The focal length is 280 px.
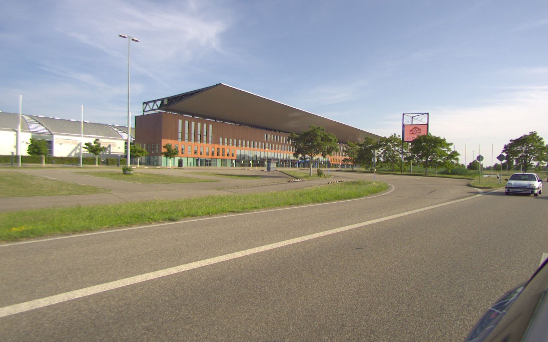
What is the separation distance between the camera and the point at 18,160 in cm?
6532

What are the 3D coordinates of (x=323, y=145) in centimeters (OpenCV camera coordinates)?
(884, -364, 4723)

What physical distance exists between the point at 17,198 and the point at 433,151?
65.4 m

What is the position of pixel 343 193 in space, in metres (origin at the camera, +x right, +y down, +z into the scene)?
(3.95, 1.34, 15.34)

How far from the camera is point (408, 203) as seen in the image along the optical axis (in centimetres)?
1263

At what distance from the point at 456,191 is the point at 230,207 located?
17.0 meters

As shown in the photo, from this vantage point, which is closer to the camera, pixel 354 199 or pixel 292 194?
pixel 354 199

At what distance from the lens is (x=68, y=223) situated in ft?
24.8

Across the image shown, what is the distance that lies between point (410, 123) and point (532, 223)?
70.7 metres

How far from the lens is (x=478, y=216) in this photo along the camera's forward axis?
30.2 feet

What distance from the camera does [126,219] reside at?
8.00m

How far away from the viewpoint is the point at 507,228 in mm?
7269

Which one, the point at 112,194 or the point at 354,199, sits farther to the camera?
the point at 112,194

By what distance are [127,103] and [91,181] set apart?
51.1ft

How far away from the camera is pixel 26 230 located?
6411mm

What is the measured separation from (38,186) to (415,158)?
69816mm

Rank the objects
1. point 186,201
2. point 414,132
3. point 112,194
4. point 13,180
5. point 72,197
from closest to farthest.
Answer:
point 186,201, point 72,197, point 112,194, point 13,180, point 414,132

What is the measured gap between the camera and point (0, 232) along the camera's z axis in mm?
6156

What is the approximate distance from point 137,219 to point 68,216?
204cm

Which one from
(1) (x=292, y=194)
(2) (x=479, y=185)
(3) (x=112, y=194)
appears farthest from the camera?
(2) (x=479, y=185)

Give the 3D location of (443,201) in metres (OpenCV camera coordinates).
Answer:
(8.27, 1.53, 13.53)

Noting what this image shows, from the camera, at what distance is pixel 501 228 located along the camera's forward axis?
24.1ft
